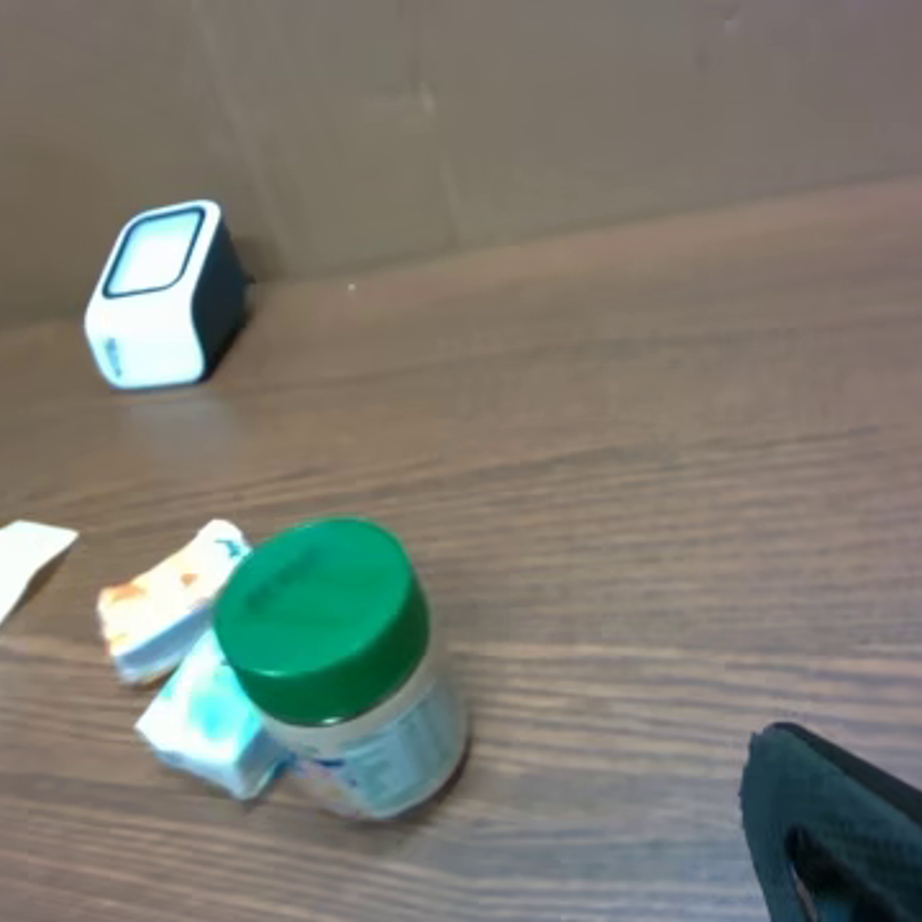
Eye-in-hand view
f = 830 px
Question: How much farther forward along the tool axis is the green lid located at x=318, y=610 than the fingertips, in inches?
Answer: 5.4

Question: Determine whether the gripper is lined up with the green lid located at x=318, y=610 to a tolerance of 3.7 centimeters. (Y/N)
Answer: N.

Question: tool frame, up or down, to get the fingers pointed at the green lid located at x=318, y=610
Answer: down

